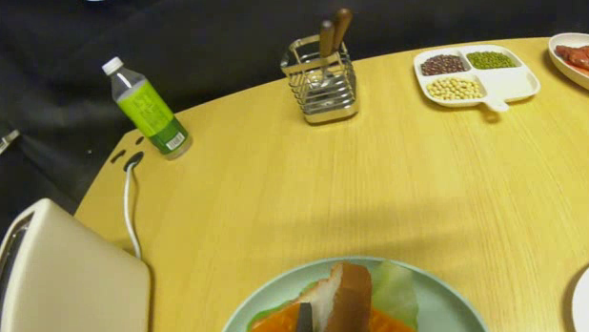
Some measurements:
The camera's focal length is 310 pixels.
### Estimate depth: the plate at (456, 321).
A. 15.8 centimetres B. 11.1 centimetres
A.

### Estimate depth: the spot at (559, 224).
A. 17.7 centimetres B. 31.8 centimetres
A.

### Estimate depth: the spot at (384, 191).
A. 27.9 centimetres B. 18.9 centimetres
A.

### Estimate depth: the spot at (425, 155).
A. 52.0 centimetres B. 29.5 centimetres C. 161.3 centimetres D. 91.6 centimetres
B.

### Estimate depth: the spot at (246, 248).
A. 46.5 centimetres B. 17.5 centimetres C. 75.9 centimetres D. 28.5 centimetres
D.

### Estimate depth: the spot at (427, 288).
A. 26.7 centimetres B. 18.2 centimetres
B.

